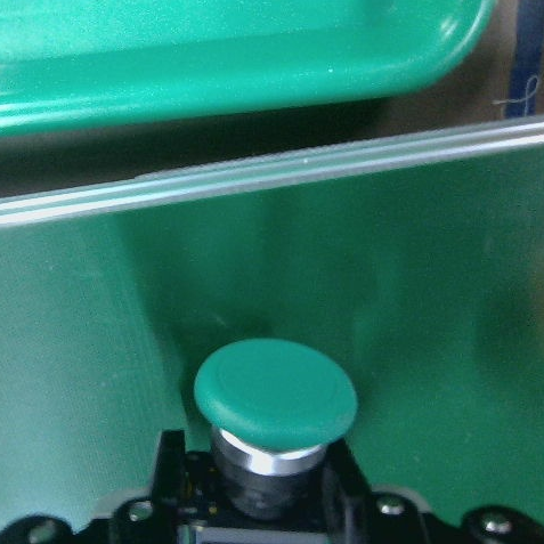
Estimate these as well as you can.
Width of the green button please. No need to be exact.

40 millimetres

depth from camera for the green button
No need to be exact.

134 millimetres

